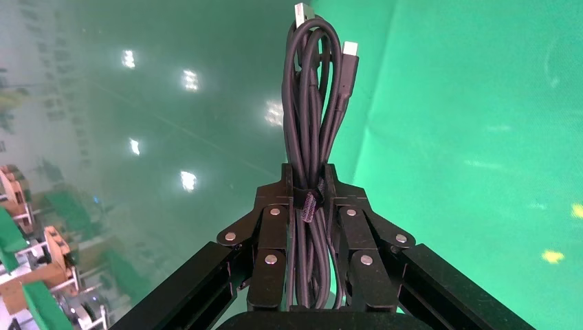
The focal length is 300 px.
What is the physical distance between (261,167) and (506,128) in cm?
33.8

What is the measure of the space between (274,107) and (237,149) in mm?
116

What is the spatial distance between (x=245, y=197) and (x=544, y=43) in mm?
455

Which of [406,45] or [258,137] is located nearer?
[406,45]

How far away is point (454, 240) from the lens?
0.360m

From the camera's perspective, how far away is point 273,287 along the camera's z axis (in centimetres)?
8.5

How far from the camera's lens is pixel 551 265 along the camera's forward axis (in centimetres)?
31.2

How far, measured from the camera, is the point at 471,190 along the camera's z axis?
333 millimetres

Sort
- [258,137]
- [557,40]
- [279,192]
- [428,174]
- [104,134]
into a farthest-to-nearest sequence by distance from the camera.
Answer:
[104,134], [258,137], [428,174], [557,40], [279,192]

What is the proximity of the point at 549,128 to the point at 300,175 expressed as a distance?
0.898ft

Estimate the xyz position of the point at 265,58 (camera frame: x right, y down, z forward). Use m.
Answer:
(-0.038, -0.160, 0.432)

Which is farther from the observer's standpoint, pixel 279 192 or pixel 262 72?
pixel 262 72

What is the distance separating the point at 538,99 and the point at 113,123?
0.832m

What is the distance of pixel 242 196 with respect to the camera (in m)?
0.556

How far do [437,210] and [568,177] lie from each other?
0.410 ft

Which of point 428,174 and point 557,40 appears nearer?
point 557,40

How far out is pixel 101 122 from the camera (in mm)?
789

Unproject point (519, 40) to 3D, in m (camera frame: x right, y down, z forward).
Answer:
(0.209, -0.118, 0.273)

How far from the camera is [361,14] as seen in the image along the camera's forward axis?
34.2 centimetres

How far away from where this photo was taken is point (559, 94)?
269 millimetres

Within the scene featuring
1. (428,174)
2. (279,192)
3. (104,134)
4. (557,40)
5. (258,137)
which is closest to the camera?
(279,192)

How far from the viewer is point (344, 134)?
399 mm

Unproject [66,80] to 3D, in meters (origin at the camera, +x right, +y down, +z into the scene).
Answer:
(-0.638, -0.249, 0.837)
